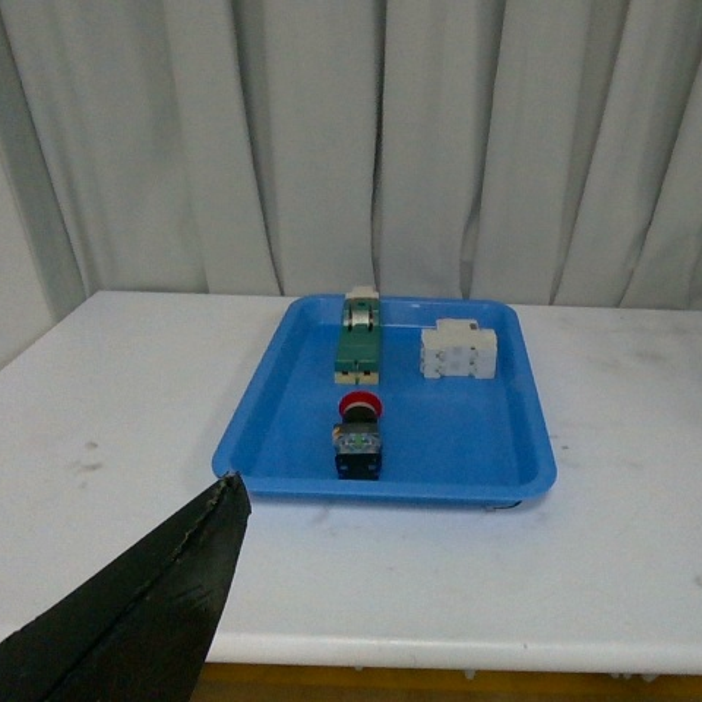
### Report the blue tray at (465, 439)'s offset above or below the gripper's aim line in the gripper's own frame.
10.2 inches down

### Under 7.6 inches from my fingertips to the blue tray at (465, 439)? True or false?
False

